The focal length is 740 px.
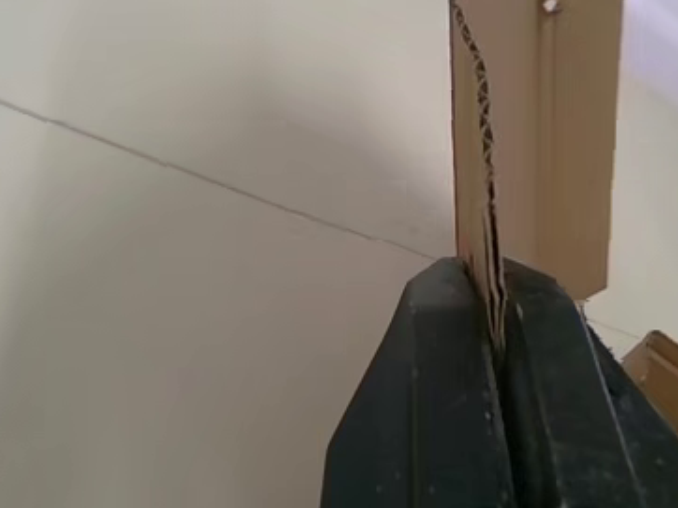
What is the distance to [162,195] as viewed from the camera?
25.7 centimetres

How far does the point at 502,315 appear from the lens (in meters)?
0.075

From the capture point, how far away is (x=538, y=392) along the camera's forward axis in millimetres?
65

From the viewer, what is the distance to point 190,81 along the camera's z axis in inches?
12.10

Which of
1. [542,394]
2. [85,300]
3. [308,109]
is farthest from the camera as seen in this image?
[308,109]

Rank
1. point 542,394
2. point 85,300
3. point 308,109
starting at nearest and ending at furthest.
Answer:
point 542,394 → point 85,300 → point 308,109

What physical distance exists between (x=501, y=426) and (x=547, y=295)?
18 millimetres

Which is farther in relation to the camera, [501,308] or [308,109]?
[308,109]

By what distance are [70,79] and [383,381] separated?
0.235m

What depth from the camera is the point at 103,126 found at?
26.3 centimetres

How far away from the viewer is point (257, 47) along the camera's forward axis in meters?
0.355

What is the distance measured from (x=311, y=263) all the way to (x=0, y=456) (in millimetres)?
128

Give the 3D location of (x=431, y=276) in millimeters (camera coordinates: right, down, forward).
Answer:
(10, 2, 81)

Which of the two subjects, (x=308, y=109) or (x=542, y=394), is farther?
(x=308, y=109)

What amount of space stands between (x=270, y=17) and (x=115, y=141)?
0.151 metres

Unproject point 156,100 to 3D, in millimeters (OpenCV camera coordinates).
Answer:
(-70, -59, 287)

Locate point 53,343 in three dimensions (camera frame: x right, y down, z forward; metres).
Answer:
(-0.073, 0.023, 0.199)

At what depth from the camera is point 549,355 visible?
69 mm

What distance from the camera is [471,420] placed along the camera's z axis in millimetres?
64

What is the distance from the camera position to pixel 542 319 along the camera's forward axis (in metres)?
0.073
